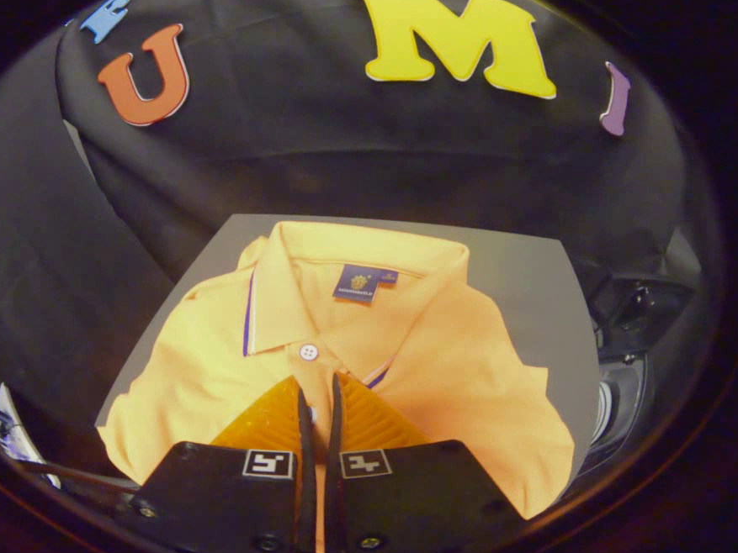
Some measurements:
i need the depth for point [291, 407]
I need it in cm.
approx. 10.0 cm
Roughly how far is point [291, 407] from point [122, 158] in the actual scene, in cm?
approx. 84.2 cm
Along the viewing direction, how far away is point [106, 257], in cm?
approx. 54.0 cm
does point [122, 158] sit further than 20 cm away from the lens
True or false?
true
